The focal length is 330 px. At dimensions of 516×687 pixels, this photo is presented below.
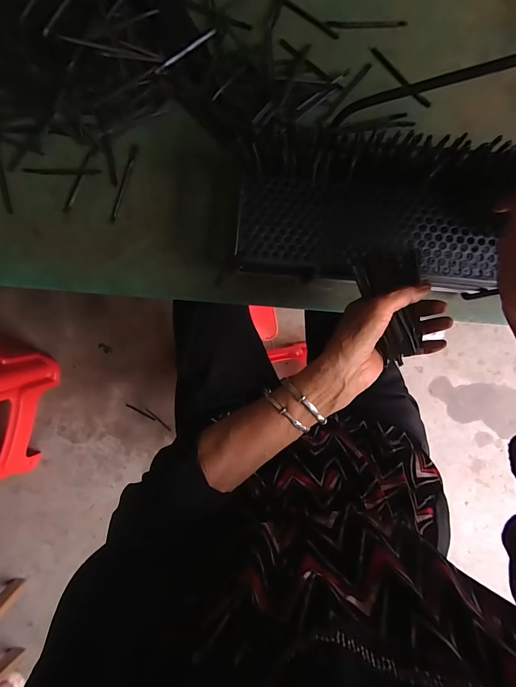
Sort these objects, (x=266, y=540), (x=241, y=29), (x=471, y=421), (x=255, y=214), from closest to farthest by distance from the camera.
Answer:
(x=266, y=540), (x=255, y=214), (x=241, y=29), (x=471, y=421)

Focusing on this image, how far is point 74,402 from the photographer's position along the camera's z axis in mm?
1062

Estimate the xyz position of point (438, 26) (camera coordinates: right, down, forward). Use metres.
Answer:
(0.237, -0.417, 0.430)

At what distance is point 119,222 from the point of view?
44.2cm

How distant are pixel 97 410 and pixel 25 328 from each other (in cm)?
34.3

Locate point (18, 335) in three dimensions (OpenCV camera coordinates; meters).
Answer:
(-0.756, -0.024, 1.031)

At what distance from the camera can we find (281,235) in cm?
36.5

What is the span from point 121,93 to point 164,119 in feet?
0.21

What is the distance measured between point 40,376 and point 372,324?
1.04m

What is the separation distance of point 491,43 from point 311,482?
1.963 feet

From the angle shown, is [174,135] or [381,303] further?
[174,135]

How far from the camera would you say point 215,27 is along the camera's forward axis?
0.42m

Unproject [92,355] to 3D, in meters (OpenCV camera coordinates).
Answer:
(-0.532, 0.038, 1.055)

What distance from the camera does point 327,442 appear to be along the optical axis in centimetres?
40.4

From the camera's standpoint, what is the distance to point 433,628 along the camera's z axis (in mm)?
202

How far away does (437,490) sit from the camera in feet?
1.38

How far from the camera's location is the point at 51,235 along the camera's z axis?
17.82 inches

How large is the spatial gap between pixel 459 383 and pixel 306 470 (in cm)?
89.5

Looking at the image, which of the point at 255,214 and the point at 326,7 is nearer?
the point at 255,214

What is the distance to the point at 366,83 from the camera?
0.43 m

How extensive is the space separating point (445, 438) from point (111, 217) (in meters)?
1.12

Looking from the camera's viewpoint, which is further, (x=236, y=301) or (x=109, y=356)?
(x=109, y=356)

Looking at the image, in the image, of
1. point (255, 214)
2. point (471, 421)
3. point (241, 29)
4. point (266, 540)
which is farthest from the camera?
point (471, 421)
